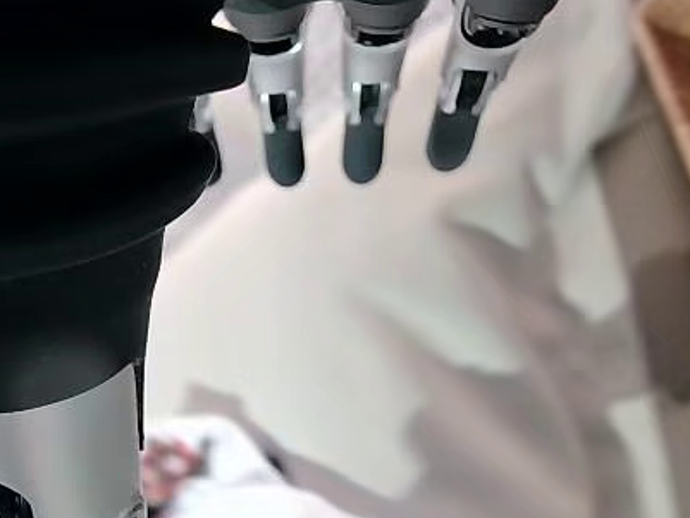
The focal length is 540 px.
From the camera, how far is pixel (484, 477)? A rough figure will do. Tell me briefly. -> It's about 35 cm away.
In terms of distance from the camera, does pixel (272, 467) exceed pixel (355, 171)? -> yes
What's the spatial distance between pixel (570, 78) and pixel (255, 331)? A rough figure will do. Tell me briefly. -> Somewhere around 32 cm.
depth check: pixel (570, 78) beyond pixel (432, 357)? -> yes
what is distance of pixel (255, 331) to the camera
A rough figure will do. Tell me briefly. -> Looks like 42 cm.
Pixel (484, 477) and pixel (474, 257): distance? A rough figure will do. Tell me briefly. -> Estimated: 15 cm.
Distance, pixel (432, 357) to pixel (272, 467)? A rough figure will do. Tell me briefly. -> Looks like 14 cm.
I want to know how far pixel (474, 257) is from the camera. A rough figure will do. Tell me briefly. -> The camera is 41 cm from pixel (474, 257).
